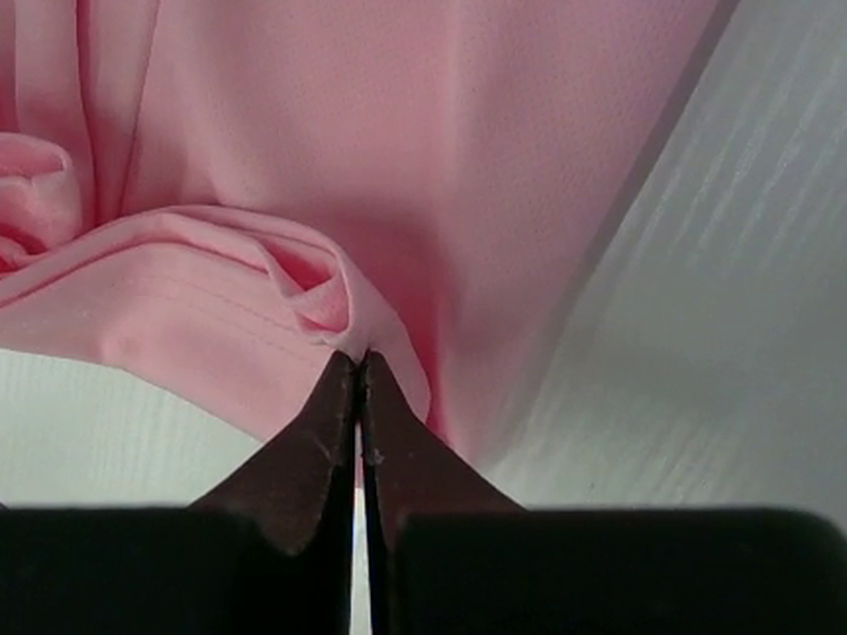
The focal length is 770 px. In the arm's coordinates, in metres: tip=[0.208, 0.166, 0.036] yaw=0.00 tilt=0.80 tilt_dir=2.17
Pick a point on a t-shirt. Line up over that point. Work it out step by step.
T-shirt: pixel (391, 8)
Spot straight below the gripper: (416, 332)
Error right in the image ≈ -0.006 m
Error up in the image ≈ 0.070 m
Image right, in the arm's axes = (cos(yaw), sin(yaw)) = (cos(0.00), sin(0.00)) = (1.000, 0.000)
Image up, in the arm's axes = (-sin(yaw), cos(yaw)) = (0.000, 1.000)
Move = error right × image right + error up × image up = -0.006 × (1.000, 0.000) + 0.070 × (0.000, 1.000) = (-0.006, 0.070) m
Target = tip + move = (0.208, 0.166) + (-0.006, 0.070) = (0.202, 0.236) m
Distance to move = √((-0.006)² + 0.070²) = 0.070 m
Already lined up (within 0.02 m)? 0.070 ≥ 0.02, so no
